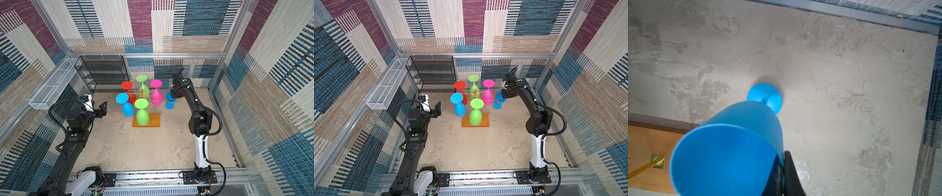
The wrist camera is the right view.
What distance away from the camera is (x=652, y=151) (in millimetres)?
225

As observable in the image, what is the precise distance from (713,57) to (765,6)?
15.6 centimetres

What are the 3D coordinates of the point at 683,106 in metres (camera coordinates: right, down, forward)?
(-0.221, 0.019, 0.243)

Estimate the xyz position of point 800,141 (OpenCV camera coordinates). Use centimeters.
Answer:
(4.1, 9.7, 25.7)

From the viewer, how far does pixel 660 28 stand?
0.237m

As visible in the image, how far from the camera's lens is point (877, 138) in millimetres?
265

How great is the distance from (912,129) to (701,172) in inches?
16.60

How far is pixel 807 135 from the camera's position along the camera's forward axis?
25.7 cm

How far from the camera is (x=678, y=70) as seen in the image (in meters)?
0.241

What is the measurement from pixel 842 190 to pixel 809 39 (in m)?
0.342

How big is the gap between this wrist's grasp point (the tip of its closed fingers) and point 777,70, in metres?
0.188

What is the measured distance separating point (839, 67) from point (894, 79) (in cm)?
13.7

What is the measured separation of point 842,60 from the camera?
25.5 centimetres

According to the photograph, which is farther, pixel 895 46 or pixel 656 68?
pixel 895 46

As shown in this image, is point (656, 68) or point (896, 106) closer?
point (656, 68)

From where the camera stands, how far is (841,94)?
257mm

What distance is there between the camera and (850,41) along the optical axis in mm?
255

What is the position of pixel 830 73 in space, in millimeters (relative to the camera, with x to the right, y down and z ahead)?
(108, -50, 255)

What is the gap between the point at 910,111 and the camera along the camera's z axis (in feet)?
0.875

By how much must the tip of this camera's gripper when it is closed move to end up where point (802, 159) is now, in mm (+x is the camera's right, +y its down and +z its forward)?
(45, 88, 164)

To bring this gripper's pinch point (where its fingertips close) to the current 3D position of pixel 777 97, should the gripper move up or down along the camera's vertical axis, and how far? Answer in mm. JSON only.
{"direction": "up", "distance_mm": 50}

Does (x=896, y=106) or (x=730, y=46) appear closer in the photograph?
(x=730, y=46)

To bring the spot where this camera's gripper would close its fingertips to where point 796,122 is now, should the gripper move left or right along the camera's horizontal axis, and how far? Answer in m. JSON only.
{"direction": "right", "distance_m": 0.030}

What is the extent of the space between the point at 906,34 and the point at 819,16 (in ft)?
0.697

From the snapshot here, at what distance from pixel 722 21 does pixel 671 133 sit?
0.803 feet
